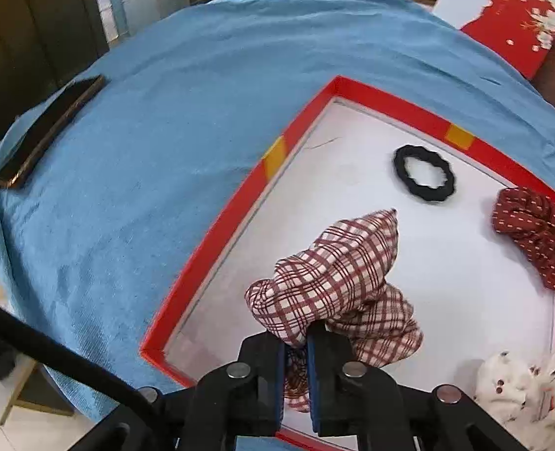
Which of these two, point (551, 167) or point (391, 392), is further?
point (551, 167)

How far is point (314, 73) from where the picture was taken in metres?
0.287

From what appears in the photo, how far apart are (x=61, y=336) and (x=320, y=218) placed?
19.1cm

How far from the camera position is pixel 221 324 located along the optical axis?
0.154m

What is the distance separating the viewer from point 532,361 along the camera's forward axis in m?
0.143

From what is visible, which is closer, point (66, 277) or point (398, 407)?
point (398, 407)

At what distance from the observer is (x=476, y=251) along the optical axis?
7.30 inches

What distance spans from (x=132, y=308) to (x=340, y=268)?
130mm

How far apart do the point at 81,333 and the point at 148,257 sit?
0.069m

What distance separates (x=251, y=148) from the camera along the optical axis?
224 millimetres

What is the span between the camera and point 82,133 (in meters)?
0.232

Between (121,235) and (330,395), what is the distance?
0.168 m

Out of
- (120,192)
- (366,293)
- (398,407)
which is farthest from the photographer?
(120,192)

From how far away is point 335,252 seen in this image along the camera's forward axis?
103 mm

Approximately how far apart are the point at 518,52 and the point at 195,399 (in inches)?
25.97

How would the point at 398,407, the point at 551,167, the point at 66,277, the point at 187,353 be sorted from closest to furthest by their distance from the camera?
the point at 398,407 < the point at 187,353 < the point at 66,277 < the point at 551,167

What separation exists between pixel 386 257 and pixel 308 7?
45.5 centimetres

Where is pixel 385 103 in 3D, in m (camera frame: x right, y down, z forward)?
(0.095, -0.111, 0.245)

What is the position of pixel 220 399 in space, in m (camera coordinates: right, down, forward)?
(-0.015, 0.044, 0.067)

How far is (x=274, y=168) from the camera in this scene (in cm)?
19.4

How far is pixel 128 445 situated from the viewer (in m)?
0.049

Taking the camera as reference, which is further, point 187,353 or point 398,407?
point 187,353

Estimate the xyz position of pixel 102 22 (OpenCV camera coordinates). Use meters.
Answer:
(-0.420, -0.474, 0.503)
